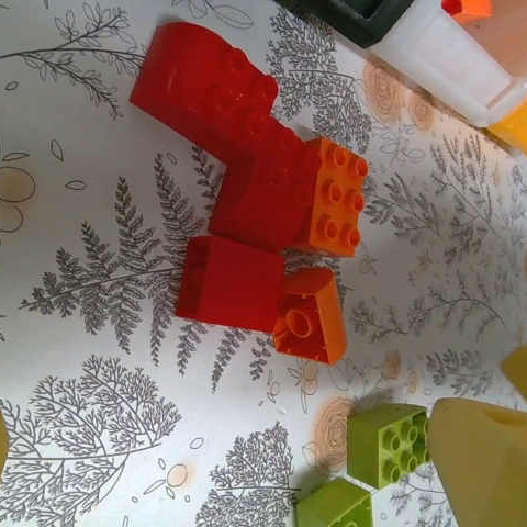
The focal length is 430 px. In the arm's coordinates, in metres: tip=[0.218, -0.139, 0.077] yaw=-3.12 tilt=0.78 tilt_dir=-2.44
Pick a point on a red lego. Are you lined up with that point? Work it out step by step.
Red lego: pixel (233, 280)
Spot straight below the gripper: (99, 368)
Error right in the image ≈ 0.047 m
Error up in the image ≈ 0.029 m
Image right, in the arm's axes = (cos(yaw), sin(yaw)) = (cos(-3.12), sin(-3.12)) = (-1.000, -0.022)
Image up, in the arm's axes = (-sin(yaw), cos(yaw)) = (0.022, -1.000)
Move = error right · image right + error up · image up = 0.047 · (-1.000, -0.022) + 0.029 · (0.022, -1.000) = (-0.046, -0.030) m
Target = tip + move = (0.218, -0.139) + (-0.046, -0.030) = (0.172, -0.169) m
Distance to move = √((-0.046)² + (-0.030)²) = 0.055 m
Lined up (within 0.02 m)? 0.055 ≥ 0.02, so no
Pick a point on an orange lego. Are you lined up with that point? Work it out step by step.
Orange lego: pixel (309, 328)
Spot straight below the gripper: (99, 368)
Error right in the image ≈ 0.080 m
Error up in the image ≈ 0.008 m
Image right, in the arm's axes = (cos(yaw), sin(yaw)) = (cos(-3.12), sin(-3.12)) = (-1.000, -0.022)
Image up, in the arm's axes = (-sin(yaw), cos(yaw)) = (0.022, -1.000)
Move = error right · image right + error up · image up = 0.080 · (-1.000, -0.022) + 0.008 · (0.022, -1.000) = (-0.080, -0.010) m
Target = tip + move = (0.218, -0.139) + (-0.080, -0.010) = (0.138, -0.149) m
Distance to move = √((-0.080)² + (-0.010)²) = 0.081 m
Lined up (within 0.02 m)? 0.081 ≥ 0.02, so no
